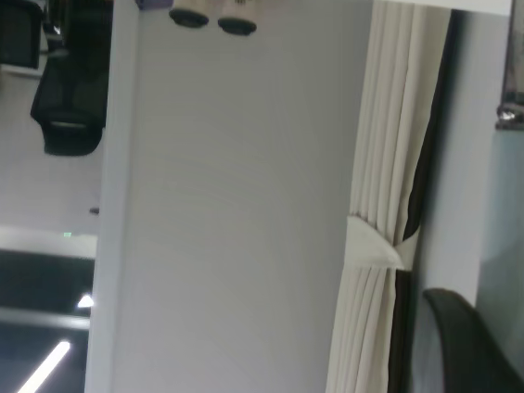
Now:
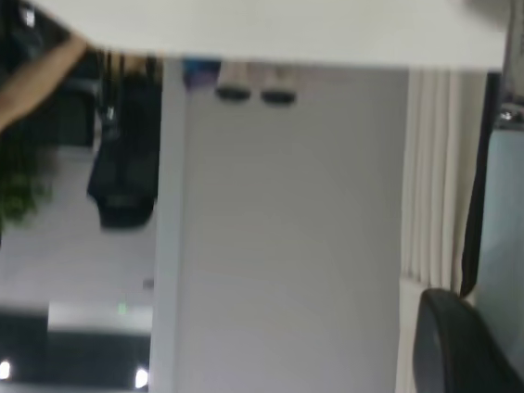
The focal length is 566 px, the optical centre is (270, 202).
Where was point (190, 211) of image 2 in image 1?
[140, 140]
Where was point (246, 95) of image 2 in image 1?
[202, 21]
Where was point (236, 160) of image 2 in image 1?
[190, 90]
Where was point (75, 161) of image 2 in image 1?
[20, 78]
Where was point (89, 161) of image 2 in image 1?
[35, 79]
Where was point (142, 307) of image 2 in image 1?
[89, 234]
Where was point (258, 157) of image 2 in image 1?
[213, 88]
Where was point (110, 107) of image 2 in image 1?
[57, 26]
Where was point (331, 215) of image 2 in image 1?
[284, 152]
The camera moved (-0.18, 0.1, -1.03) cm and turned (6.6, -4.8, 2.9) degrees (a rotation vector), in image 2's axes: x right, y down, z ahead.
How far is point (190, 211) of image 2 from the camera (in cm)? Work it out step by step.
Same point in image 1: (140, 140)
Lens distortion: small
Without the rotation = (140, 140) rotated by (-6.6, 4.8, -2.9) degrees = (188, 211)
Disparity in x = 188 - 190 = -2 px, too small to triangulate
Depth ≈ 140.3 cm
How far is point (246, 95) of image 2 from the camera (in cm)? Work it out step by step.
Same point in image 1: (202, 21)
Lens distortion: small
Without the rotation = (202, 21) rotated by (-6.6, 4.8, -2.9) degrees = (244, 94)
Disparity in x = 244 - 246 = -2 px, too small to triangulate
Depth ≈ 129.3 cm
